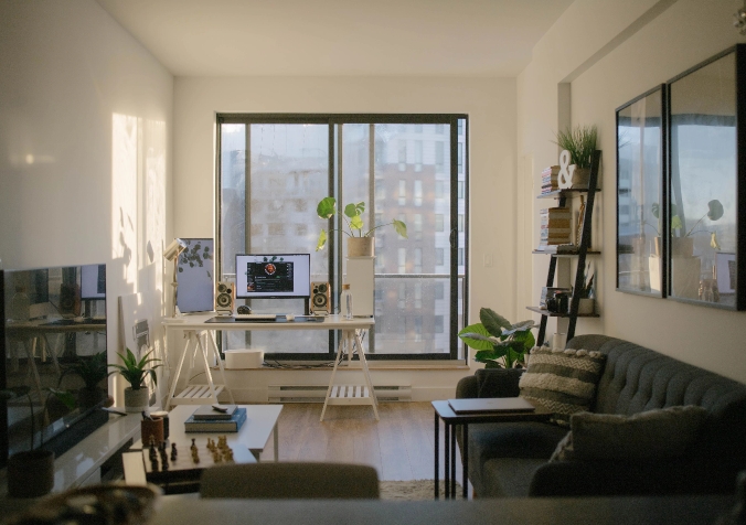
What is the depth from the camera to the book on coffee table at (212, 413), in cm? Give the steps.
Edges: (193, 413), (235, 412)
Actual span parallel to the image plane ≈ 21.0 cm
Apparent span = √((235 − 193)² + (413 − 412)²) = 42 px
Focal length ≈ 670 px
Depth = focal length × actual span / apparent span = 670 × 21.0 / 42 = 335.0 cm
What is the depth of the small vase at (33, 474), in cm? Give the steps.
Edges: (31, 450), (31, 498)
Actual span parallel to the image plane ≈ 17.8 cm
Apparent span = 498 − 450 = 48 px
Depth = focal length × actual span / apparent span = 670 × 17.8 / 48 = 248.5 cm
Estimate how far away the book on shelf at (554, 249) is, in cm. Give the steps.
Edges: (534, 250), (579, 249)
Actual span parallel to the image plane ≈ 27.3 cm
Apparent span = √((579 − 534)² + (250 − 249)²) = 45 px
Depth = focal length × actual span / apparent span = 670 × 27.3 / 45 = 406.5 cm
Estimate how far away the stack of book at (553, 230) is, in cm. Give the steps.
Edges: (555, 207), (555, 246)
Actual span parallel to the image plane ≈ 24.3 cm
Apparent span = 246 − 207 = 39 px
Depth = focal length × actual span / apparent span = 670 × 24.3 / 39 = 417.5 cm
